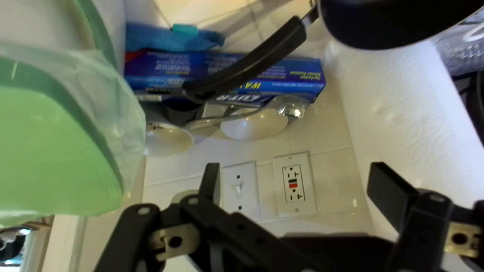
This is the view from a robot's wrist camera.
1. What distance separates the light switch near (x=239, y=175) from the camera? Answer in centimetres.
54.1
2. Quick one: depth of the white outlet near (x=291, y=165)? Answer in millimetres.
516
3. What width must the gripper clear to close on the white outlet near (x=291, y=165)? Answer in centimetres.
6.8
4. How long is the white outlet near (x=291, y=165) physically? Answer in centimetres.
11.3
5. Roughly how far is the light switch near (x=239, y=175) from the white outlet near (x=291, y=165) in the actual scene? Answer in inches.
4.0
